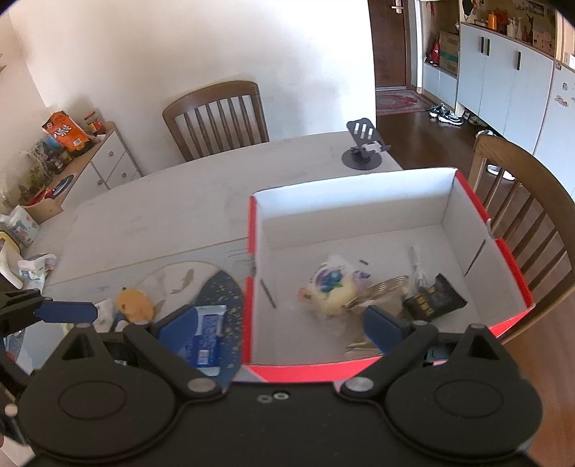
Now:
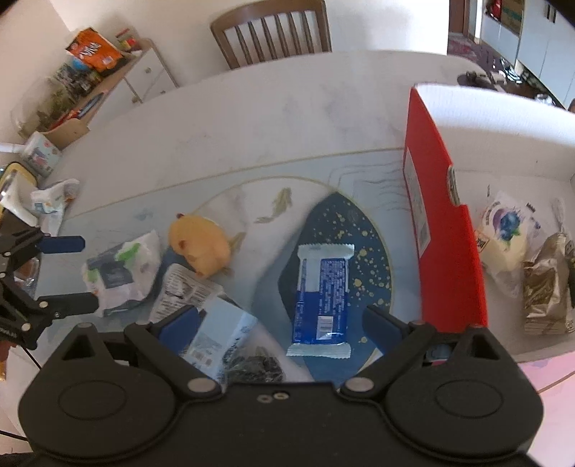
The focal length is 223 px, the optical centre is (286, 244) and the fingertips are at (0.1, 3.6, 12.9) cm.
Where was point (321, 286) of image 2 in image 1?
[202, 332]
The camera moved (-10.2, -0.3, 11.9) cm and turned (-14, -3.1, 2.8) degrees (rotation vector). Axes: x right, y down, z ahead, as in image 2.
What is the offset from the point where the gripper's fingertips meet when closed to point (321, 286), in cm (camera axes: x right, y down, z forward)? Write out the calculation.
In image 1: (202, 332)
Lens distortion: too large to triangulate
Depth by eye ≈ 19.9 cm
Right of the camera ≈ 3.3 cm
Down from the camera ≈ 3.9 cm
From the fingertips = (right, down, depth) - fingertips = (3.3, 3.9, 19.9) - (0.1, 3.6, 12.9) = (3.2, 0.3, 7.0) cm
Would the fingertips close on that exact spot? no
